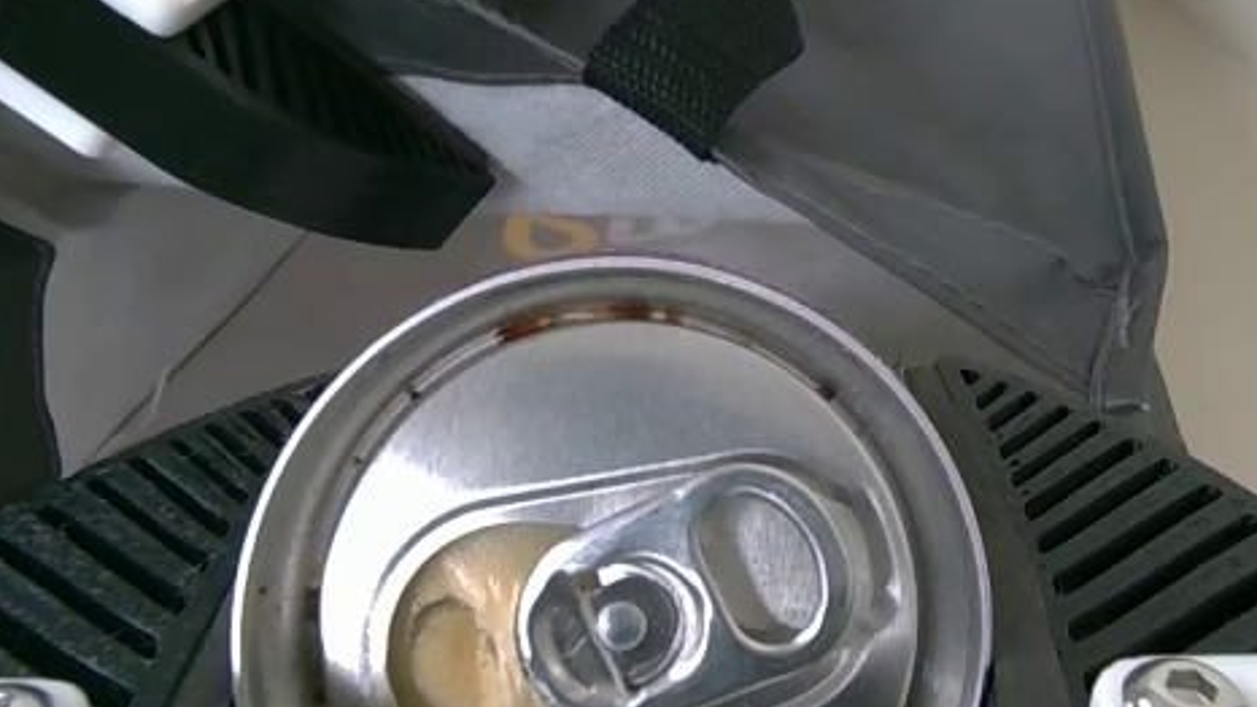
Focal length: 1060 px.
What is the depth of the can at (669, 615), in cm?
7.8
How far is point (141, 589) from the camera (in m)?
0.084
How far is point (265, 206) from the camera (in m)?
0.196
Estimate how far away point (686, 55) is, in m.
0.190
